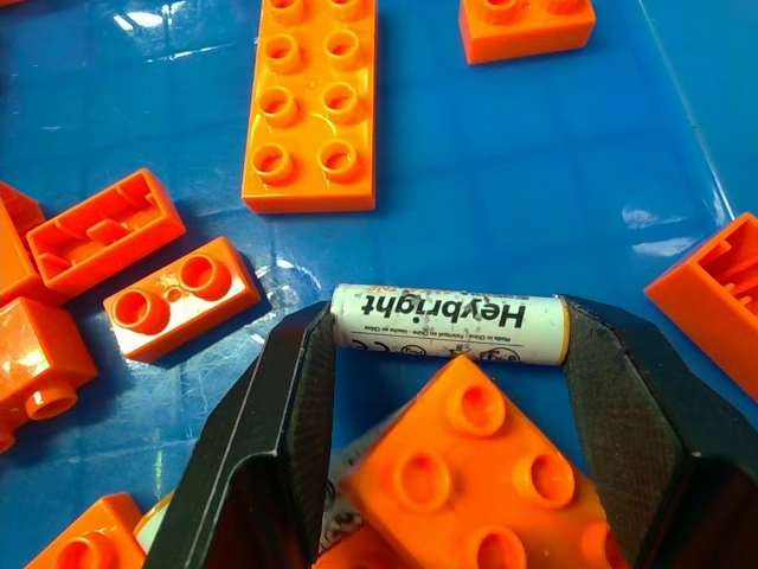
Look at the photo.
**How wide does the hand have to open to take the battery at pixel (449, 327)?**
14 millimeters

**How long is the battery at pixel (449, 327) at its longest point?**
48 millimeters

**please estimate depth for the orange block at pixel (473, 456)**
84 millimeters

